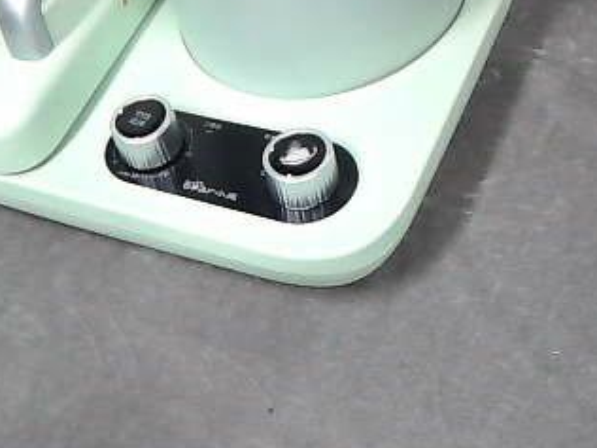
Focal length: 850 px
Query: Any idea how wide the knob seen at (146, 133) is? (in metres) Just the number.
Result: 0.033
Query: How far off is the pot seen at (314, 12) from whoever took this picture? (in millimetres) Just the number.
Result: 386
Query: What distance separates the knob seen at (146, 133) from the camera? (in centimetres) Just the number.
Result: 42.1
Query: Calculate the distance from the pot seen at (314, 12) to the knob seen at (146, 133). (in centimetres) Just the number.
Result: 9.7
